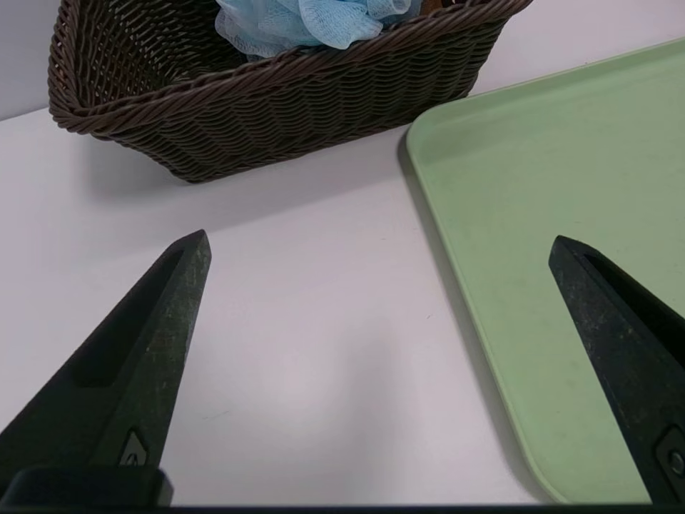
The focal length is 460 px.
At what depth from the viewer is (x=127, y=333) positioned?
0.270 ft

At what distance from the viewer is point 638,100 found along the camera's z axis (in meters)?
0.317

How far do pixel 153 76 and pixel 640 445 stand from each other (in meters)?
0.419

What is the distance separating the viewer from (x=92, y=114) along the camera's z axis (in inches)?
10.11

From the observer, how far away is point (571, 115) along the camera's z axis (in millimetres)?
320

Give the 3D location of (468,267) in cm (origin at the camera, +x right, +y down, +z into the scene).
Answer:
(7.5, 0.6, 27.3)

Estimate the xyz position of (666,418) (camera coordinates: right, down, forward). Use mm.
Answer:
(55, 27, 76)

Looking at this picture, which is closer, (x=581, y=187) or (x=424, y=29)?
(x=424, y=29)

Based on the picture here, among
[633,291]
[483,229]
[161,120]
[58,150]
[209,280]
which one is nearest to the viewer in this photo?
[633,291]

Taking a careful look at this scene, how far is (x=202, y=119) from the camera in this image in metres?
0.277

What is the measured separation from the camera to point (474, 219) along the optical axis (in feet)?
0.950

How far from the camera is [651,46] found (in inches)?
12.88

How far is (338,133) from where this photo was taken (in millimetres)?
336

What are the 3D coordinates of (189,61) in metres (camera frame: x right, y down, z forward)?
(-0.138, -0.175, 0.412)

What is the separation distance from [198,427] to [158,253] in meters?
0.131

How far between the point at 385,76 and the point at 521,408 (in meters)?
0.206

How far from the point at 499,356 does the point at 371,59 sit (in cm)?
17.8

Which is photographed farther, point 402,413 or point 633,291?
point 402,413

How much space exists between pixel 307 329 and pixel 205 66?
0.278 meters

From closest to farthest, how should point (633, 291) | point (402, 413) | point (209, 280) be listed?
point (633, 291) → point (402, 413) → point (209, 280)

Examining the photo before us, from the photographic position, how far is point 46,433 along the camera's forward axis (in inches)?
2.50

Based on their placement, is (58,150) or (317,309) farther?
(58,150)

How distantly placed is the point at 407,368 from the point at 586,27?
1.049 feet
